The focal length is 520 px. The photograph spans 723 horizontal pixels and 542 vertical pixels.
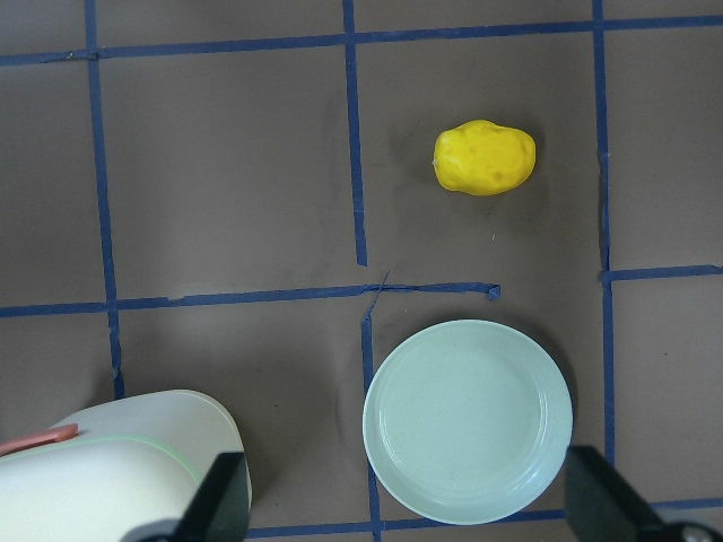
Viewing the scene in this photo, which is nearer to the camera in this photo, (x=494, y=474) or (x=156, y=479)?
(x=156, y=479)

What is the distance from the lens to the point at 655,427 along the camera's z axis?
52.2 cm

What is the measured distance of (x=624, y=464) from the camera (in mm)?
524

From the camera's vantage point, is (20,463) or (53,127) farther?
(53,127)

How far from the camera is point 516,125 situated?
49.9cm

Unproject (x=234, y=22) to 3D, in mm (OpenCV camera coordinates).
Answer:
(-126, -231, 489)

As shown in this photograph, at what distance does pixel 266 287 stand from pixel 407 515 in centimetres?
27.0

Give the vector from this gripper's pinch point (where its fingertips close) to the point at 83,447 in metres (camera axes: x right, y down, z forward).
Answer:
(-0.203, 0.062, 0.191)

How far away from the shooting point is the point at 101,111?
1.620 ft

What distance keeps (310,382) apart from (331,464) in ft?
0.284

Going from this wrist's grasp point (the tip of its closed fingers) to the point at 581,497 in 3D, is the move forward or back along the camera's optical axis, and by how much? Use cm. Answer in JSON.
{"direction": "back", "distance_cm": 2.4}

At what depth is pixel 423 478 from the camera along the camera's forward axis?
0.510m

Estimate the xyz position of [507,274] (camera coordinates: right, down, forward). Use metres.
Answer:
(0.136, 0.007, 0.509)

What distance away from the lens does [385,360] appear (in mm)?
493

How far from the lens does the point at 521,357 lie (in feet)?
1.646

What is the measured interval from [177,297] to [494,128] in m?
0.336

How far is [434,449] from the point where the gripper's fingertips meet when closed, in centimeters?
37.5

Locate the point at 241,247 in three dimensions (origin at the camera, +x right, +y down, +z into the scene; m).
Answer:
(-0.123, -0.019, 0.505)

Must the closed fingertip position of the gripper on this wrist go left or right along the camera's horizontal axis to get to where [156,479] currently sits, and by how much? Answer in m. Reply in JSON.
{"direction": "left", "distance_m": 0.151}

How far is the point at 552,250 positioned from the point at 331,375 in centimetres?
24.9

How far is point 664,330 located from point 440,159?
0.930ft

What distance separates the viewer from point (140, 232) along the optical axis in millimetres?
503

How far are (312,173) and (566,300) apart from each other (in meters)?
0.277

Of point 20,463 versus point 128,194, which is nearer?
point 20,463

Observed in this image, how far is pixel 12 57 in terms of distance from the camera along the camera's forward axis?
1.605ft
